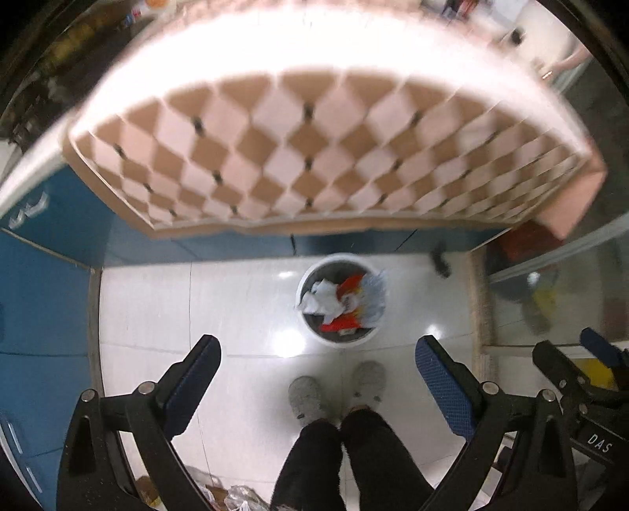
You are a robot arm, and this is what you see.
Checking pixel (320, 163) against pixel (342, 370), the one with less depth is pixel (320, 163).
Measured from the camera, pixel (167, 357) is 81.0 cm away.
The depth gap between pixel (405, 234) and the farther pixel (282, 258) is 24.5 cm.
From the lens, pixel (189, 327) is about 84.6 cm away.
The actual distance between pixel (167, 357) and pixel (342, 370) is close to 71.2 cm.
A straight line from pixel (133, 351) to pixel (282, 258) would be 81.1 cm long.
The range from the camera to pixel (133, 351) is 80.4 cm.
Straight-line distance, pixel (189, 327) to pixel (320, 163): 84.2 cm.
